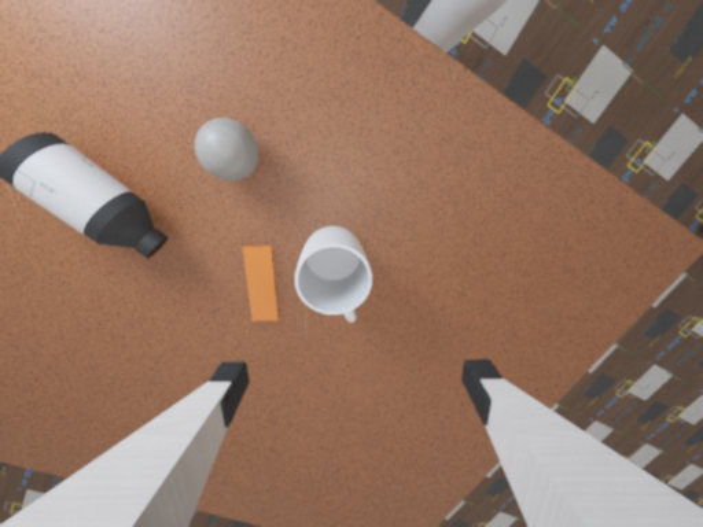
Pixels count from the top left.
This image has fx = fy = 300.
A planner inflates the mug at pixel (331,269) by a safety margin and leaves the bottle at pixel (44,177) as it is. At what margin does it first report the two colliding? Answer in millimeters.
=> about 141 millimetres
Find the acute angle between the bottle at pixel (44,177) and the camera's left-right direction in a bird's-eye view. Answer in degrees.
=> about 44°
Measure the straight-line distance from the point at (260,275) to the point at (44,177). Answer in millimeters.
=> about 206 millimetres
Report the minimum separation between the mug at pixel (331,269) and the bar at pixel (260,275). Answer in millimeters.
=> about 38 millimetres
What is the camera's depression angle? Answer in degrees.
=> about 69°
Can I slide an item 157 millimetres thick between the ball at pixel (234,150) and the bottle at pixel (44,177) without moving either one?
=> no
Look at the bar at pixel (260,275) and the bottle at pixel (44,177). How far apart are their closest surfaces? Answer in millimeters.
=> about 75 millimetres
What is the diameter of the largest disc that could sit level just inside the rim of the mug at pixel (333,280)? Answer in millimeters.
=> about 69 millimetres
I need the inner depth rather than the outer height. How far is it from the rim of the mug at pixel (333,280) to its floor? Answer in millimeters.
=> about 74 millimetres
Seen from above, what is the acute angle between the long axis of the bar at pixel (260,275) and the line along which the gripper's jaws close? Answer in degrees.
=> about 89°
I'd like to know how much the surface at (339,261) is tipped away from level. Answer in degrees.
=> about 0°
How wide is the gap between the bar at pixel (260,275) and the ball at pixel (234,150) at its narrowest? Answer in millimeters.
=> about 79 millimetres
